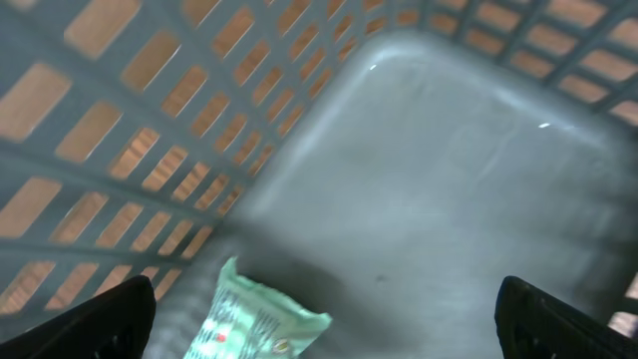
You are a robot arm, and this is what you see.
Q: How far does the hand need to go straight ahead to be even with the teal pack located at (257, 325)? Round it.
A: 8 cm
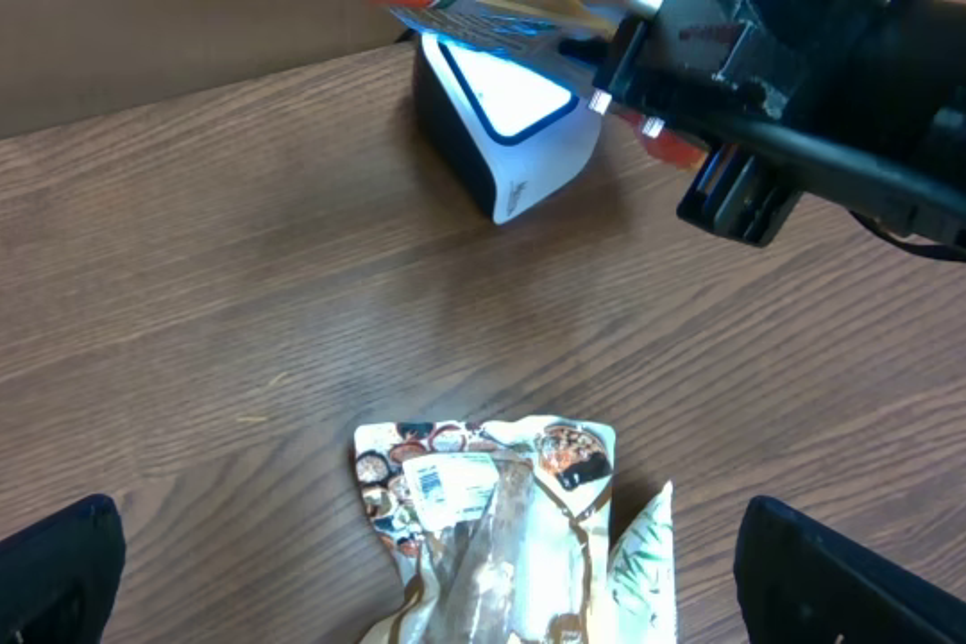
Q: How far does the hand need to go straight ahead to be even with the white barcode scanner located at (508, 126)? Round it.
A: 30 cm
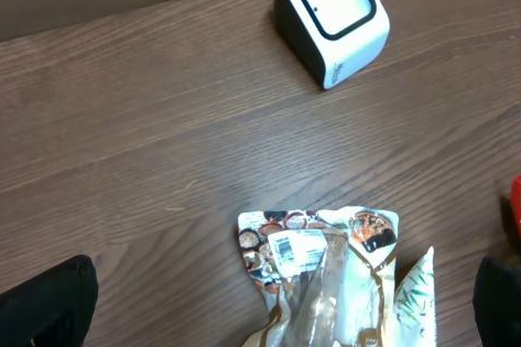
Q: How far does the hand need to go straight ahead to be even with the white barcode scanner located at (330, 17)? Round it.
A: 30 cm
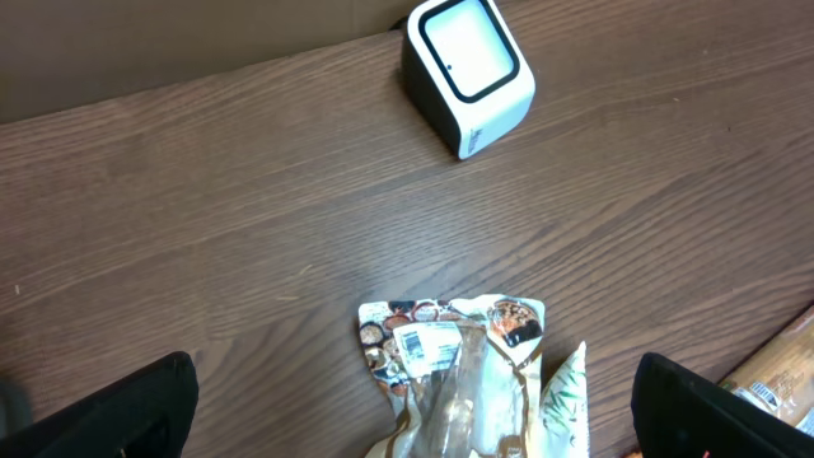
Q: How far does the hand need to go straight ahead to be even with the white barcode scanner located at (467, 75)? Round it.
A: 30 cm
